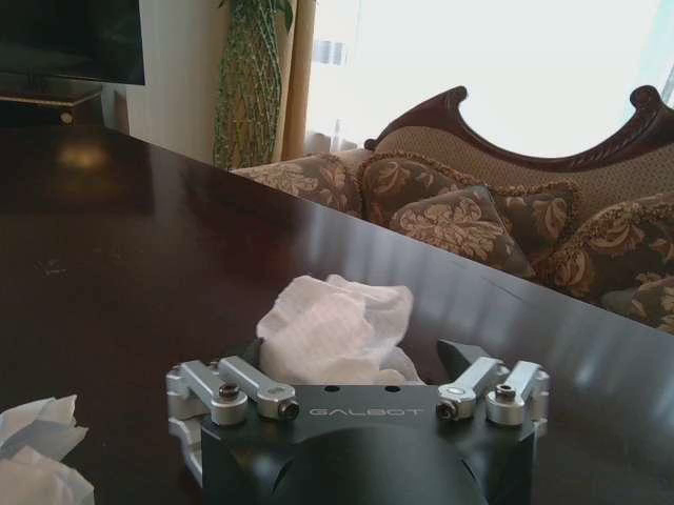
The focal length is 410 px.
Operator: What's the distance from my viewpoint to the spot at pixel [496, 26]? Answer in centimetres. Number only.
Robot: 183.4
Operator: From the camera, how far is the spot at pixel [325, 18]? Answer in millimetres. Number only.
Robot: 2357
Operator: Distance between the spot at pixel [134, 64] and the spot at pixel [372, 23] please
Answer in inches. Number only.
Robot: 48.3
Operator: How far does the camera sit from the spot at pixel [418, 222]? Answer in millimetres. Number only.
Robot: 1226
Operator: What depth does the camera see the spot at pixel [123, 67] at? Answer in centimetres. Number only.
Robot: 196.1
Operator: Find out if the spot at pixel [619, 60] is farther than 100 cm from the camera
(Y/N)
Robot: Y
